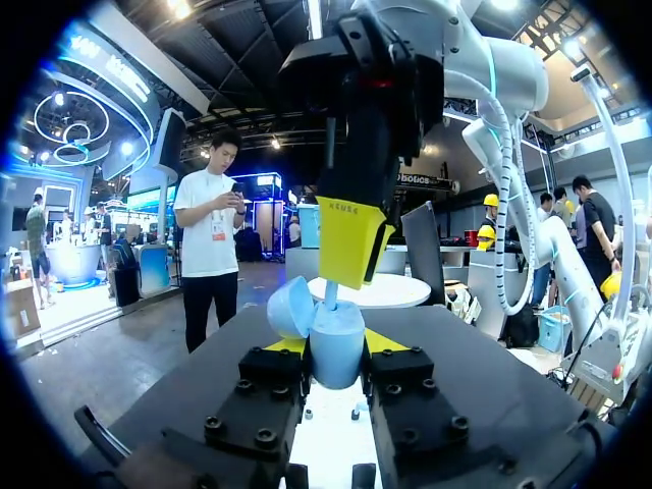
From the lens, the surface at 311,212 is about 1519 mm away.
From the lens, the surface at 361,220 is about 80 mm away.
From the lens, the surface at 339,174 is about 81 mm away.
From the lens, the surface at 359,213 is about 79 mm away.
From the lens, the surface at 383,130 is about 78 mm away.
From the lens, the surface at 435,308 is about 647 mm away.
